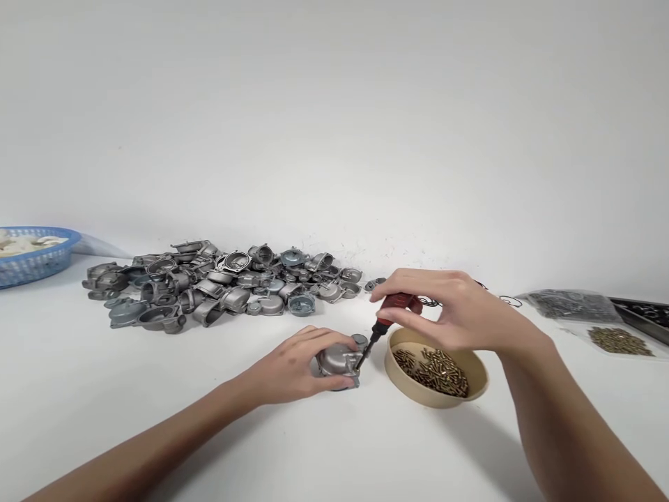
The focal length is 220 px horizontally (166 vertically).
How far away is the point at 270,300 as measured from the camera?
1.449ft

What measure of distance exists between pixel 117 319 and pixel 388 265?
1.937 feet

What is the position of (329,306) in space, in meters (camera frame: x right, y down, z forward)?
(-0.012, 0.172, 0.501)

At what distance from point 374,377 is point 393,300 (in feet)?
0.787

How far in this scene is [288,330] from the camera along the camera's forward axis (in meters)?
0.399

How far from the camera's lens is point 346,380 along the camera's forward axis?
0.893 feet

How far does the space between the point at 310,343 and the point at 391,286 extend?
0.509 ft

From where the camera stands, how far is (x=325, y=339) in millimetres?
274

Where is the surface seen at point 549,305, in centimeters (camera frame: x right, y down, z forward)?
(58.8, 19.7, 60.7)

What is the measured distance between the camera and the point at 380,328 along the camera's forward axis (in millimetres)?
238

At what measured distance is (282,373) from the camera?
245 mm

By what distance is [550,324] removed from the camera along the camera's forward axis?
0.563 metres

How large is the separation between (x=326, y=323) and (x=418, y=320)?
0.298m

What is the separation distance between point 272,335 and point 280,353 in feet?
0.405

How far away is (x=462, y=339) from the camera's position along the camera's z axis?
171 millimetres

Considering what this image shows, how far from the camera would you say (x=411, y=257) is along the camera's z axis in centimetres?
59.5

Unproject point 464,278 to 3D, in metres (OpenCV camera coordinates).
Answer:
(0.111, 0.032, 0.187)
